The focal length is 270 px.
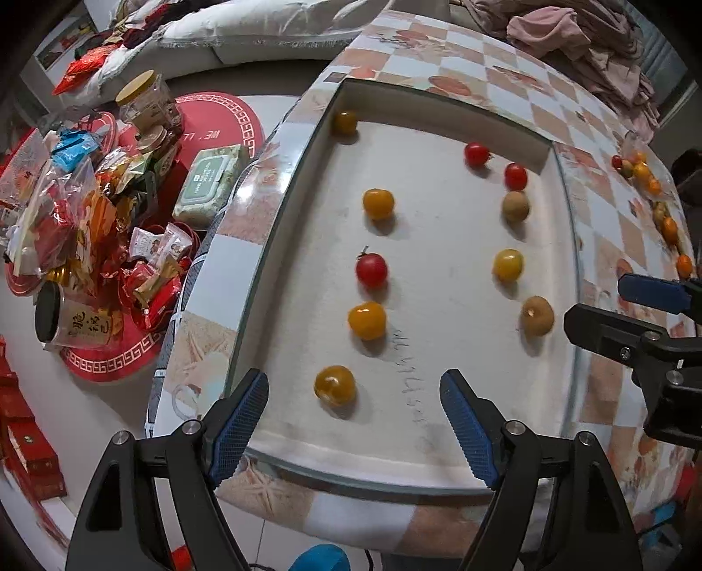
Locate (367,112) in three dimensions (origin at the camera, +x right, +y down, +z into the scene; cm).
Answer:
(1.3, -17.6, 21.1)

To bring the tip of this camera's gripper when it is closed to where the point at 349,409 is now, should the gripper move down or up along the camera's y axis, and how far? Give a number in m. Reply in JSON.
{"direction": "down", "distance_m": 0.031}

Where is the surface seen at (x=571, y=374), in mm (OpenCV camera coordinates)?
(146, 50, 133)

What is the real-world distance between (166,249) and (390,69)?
39.4 cm

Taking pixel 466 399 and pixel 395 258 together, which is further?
pixel 395 258

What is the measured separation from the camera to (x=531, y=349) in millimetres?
163

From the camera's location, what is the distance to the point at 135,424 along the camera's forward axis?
59.1 centimetres

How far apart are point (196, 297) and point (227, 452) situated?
140mm

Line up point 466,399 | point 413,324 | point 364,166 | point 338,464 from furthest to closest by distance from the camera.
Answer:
point 364,166
point 413,324
point 338,464
point 466,399

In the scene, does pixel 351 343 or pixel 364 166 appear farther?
pixel 364 166

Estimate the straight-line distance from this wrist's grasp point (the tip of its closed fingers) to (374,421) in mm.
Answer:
46

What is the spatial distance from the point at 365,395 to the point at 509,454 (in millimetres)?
102

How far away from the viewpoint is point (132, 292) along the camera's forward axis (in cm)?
32.0

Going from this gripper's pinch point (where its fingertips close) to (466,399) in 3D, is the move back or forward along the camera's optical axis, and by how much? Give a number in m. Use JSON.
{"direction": "back", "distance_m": 0.041}

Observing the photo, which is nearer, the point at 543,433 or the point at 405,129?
the point at 543,433

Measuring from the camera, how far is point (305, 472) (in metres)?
0.12

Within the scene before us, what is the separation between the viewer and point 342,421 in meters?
0.15

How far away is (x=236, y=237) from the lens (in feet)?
0.60

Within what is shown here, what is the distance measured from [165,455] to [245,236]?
0.16 meters

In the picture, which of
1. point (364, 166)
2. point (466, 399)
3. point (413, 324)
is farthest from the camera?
point (364, 166)

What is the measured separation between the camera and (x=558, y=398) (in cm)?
13.9

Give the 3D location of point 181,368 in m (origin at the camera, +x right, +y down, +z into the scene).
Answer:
(-0.123, 0.049, 0.161)

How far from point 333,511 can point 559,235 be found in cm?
26.7

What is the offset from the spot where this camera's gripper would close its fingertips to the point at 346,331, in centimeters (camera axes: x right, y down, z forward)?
(-0.4, -1.5, 3.4)

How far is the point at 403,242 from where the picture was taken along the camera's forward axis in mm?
178

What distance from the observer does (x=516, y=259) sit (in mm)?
158

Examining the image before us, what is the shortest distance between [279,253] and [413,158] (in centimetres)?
13.3
